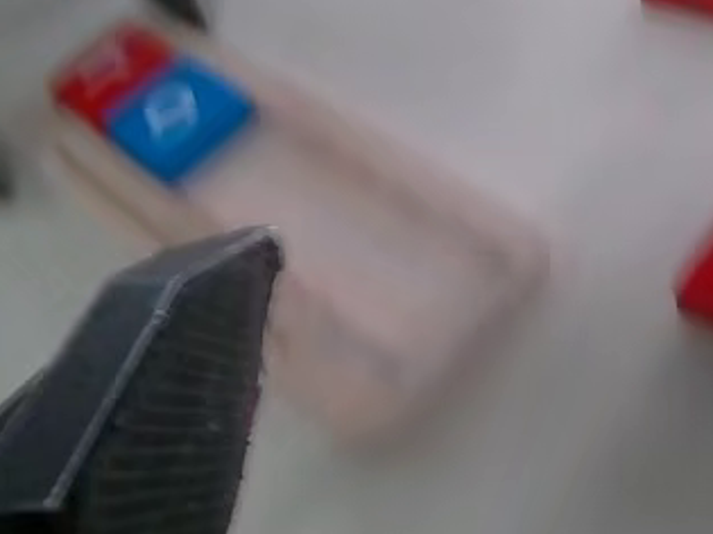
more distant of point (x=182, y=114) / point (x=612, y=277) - Point (x=182, y=114).
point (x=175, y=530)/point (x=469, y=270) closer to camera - Point (x=175, y=530).
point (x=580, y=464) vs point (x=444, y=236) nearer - Point (x=580, y=464).
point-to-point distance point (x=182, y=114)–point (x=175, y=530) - 0.18 meters.
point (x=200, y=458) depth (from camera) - 0.08 meters.
